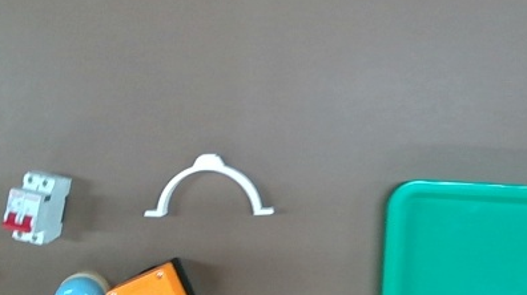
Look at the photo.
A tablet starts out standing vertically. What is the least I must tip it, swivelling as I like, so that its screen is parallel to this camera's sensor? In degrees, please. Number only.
83
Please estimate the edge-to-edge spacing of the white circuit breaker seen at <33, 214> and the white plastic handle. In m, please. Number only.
0.095
